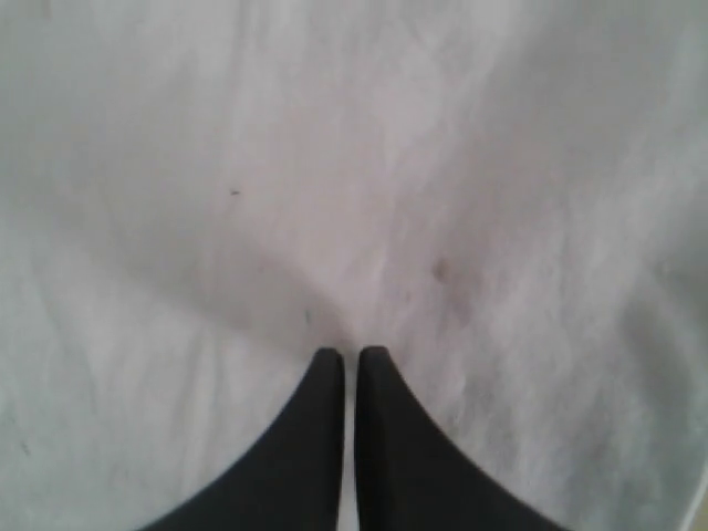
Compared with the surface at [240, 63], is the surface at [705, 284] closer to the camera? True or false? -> true
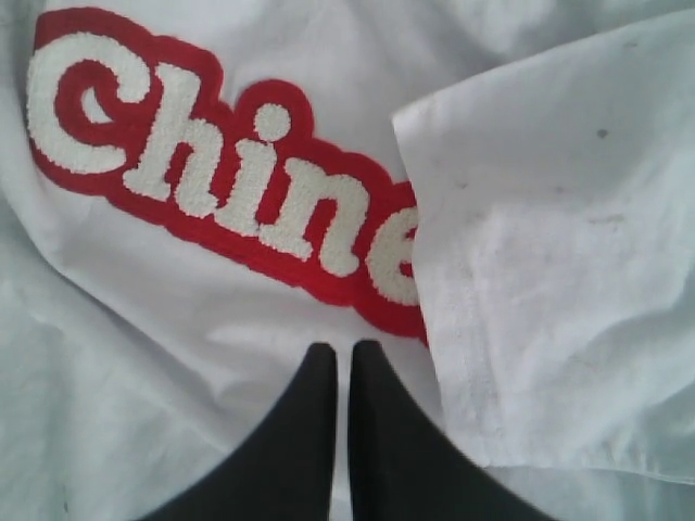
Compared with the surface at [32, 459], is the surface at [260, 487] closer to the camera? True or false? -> true
